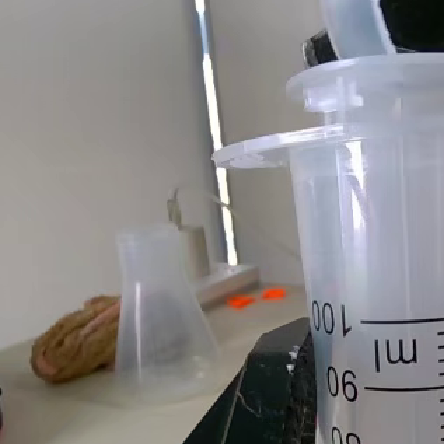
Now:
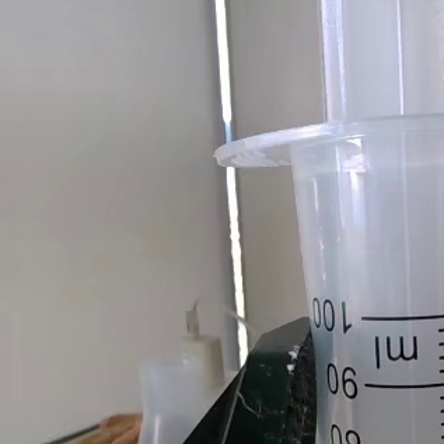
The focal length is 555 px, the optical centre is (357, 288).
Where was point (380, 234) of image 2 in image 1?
moved
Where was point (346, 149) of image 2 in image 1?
moved
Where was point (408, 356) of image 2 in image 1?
moved
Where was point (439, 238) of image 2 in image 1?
moved
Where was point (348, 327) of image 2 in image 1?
moved
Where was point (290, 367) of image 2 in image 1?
on the gripper
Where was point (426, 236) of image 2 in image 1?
moved
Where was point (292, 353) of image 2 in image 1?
on the gripper
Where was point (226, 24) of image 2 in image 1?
out of view
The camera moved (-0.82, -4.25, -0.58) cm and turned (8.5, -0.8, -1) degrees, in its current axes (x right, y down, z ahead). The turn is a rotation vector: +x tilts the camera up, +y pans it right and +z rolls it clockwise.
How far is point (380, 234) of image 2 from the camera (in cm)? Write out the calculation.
In image 1: it moved, so can't triangulate
Depth ≈ 8.3 cm
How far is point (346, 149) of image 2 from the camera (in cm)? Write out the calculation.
In image 1: it moved, so can't triangulate
Depth ≈ 8.3 cm
